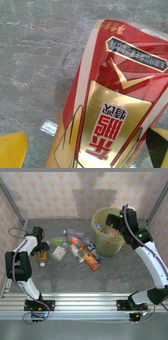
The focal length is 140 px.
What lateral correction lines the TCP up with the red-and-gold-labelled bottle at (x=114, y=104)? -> right by 0.6 in
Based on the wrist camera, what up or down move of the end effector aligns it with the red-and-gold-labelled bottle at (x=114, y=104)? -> up by 1.1 in
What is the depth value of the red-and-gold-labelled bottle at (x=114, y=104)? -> ~3.0 in
